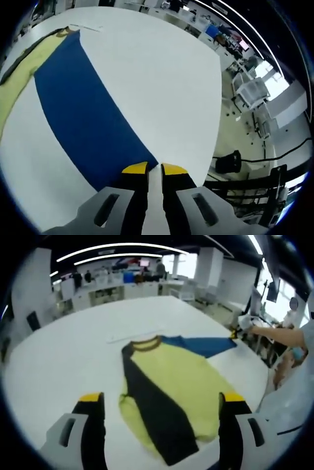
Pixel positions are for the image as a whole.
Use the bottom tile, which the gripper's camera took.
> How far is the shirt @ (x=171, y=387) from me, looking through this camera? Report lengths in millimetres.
about 297 mm
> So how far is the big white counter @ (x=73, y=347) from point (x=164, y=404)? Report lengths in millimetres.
about 471 mm
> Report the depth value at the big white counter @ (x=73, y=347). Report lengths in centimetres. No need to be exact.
about 37 cm
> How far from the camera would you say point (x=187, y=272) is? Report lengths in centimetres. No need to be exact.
about 454 cm
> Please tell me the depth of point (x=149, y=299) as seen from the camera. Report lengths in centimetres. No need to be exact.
about 92 cm
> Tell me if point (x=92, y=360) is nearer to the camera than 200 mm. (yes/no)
no
